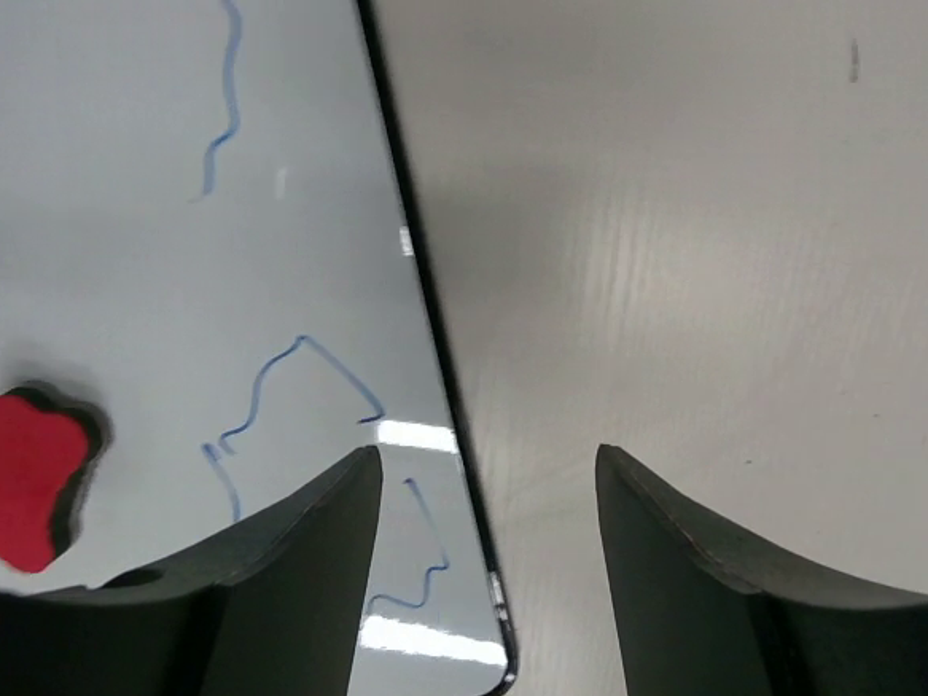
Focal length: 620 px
- The gripper must shift which way to line up with the whiteboard located at x=199, y=263, left or right?
- left
- The gripper must shift which way to line up with the red eraser located at x=40, y=441, left or right?
- left
